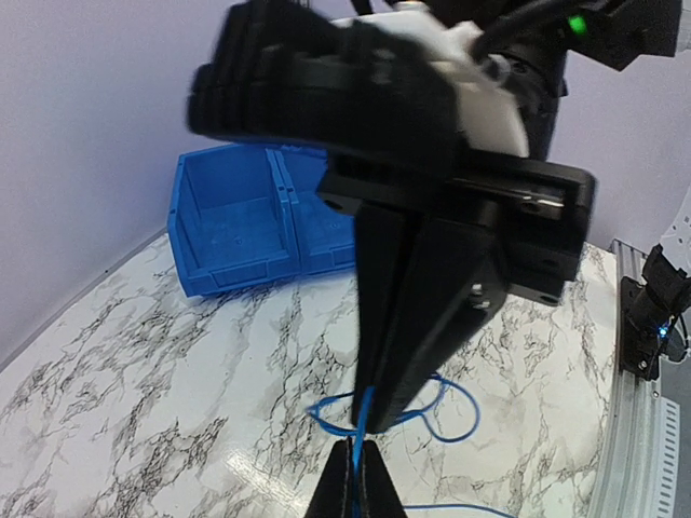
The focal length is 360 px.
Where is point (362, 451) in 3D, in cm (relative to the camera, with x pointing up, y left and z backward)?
(-4.6, -0.2, -8.3)

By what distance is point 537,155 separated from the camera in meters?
0.124

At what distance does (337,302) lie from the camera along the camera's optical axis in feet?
1.524

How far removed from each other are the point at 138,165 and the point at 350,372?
0.450 m

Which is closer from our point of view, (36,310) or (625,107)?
(36,310)

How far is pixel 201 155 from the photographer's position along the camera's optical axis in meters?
0.534

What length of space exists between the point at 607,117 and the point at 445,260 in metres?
0.601

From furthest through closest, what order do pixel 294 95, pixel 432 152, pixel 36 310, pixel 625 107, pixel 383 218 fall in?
pixel 625 107 → pixel 36 310 → pixel 383 218 → pixel 432 152 → pixel 294 95

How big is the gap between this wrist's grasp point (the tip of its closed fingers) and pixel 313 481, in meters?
0.259

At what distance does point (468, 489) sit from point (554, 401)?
0.149 metres

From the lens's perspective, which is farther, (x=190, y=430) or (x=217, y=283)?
(x=217, y=283)

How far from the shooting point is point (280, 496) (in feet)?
0.946

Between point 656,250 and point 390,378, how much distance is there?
45.2 centimetres

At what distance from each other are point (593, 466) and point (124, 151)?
0.744 meters

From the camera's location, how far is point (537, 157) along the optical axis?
0.124 metres

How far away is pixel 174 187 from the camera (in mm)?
455

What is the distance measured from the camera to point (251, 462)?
0.311 metres

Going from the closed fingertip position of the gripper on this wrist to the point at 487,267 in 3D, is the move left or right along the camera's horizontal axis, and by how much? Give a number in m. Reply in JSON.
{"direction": "right", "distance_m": 0.040}

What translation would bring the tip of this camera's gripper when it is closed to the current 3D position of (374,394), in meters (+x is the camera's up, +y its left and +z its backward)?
(0.009, -0.007, -0.028)

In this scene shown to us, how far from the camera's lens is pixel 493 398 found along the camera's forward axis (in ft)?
1.198

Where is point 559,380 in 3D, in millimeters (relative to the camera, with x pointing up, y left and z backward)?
(-138, -251, -378)

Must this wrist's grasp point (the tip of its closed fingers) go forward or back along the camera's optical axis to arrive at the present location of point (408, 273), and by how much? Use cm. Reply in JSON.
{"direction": "forward", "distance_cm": 1.9}

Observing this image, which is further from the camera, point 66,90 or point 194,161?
point 194,161

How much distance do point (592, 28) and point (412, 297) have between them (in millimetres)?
141

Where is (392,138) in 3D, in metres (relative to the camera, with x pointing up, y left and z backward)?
(0.021, -0.007, -0.058)

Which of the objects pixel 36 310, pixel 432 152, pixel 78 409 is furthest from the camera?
pixel 36 310

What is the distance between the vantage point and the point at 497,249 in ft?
0.353
